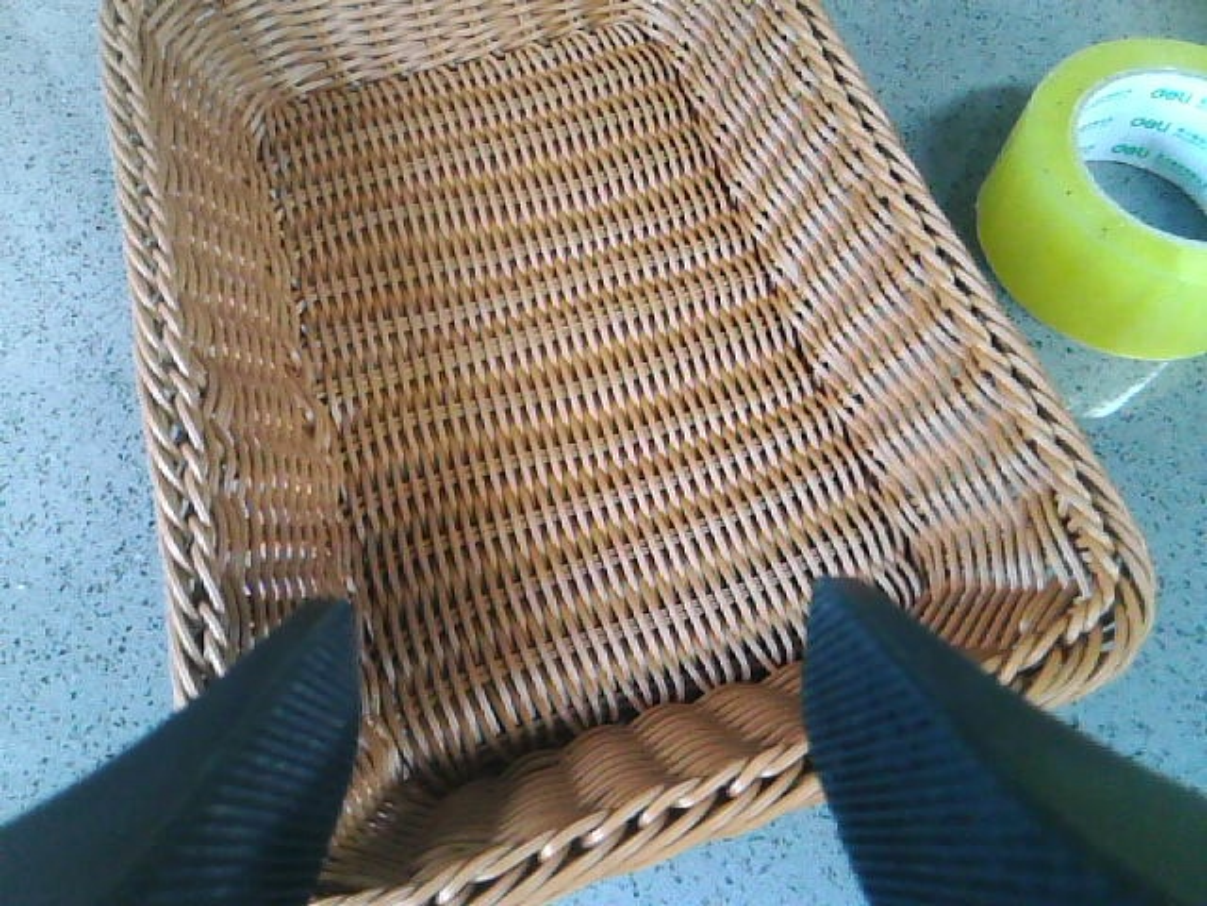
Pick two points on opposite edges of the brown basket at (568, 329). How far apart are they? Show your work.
True size ~ 24.5 cm
Opposite edges: (154, 471), (1038, 369)
Size in the image = sqrt((1038 - 154)**2 + (471 - 369)**2) = 890 px
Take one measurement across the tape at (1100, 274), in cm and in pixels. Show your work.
True size ~ 11.0 cm
Opposite edges: (1091, 48), (1091, 344)
Size in the image = 344 - 48 = 296 px
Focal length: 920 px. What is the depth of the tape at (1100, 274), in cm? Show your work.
Depth = focal length * true size / size in the image = 920 * 11.0 / 296 = 34.2 cm
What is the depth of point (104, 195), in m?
0.369
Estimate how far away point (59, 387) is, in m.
0.332
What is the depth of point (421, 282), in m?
0.338
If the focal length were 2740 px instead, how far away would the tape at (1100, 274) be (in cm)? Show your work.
Depth = focal length * true size / size in the image = 2740 * 11.0 / 296 = 101.8 cm
